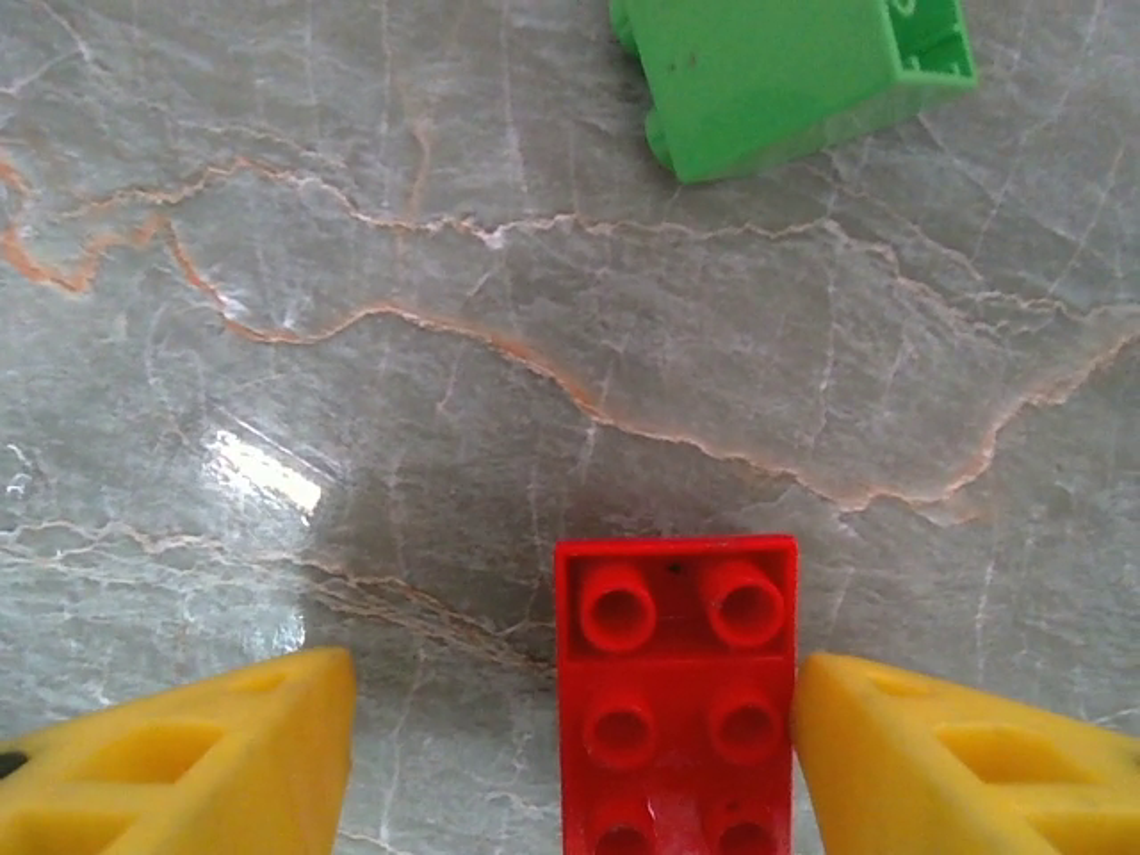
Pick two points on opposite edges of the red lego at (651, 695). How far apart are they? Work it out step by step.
Real size ~ 3.1 cm
Endpoints: (558, 695), (791, 695)
Size in the image = 791 - 558 = 233 px
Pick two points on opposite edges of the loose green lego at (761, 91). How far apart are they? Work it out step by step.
Real size ~ 4.0 cm
Endpoints: (651, 91), (964, 91)
Size in the image = 964 - 651 = 313 px
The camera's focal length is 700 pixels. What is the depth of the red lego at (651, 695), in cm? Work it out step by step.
Depth = focal length * real size / size in the image = 700 * 3.1 / 233 = 9.3 cm
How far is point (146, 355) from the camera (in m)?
0.103
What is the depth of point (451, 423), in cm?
10.5
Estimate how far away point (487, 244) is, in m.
0.102
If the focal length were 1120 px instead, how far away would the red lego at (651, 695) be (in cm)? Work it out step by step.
Depth = focal length * real size / size in the image = 1120 * 3.1 / 233 = 14.9 cm
